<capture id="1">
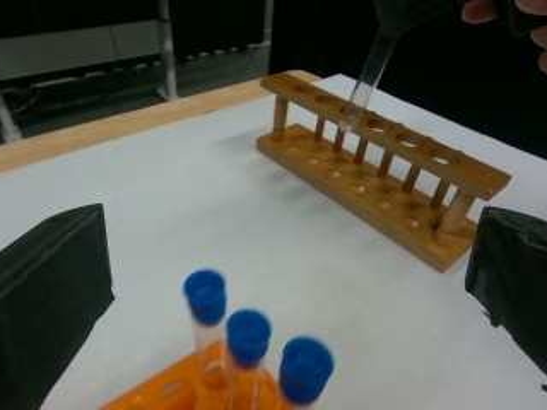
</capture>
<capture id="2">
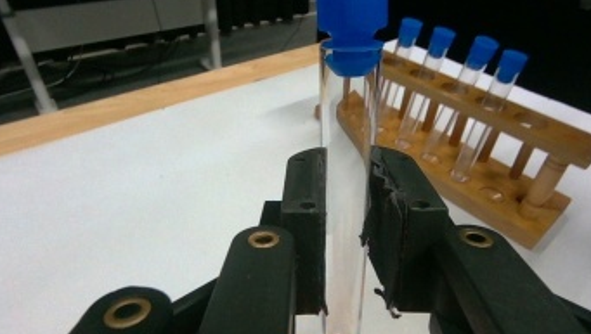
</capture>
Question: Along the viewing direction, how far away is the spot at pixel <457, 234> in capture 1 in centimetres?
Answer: 33.0

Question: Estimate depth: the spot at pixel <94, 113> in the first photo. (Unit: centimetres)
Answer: 176.1

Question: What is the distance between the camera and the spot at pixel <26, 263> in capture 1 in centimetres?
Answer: 5.9

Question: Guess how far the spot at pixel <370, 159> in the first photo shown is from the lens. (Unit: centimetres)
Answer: 43.9

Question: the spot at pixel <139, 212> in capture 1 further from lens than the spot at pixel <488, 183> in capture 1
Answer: yes

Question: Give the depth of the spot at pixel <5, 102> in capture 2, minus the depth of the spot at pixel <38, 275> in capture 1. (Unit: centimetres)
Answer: 157.6

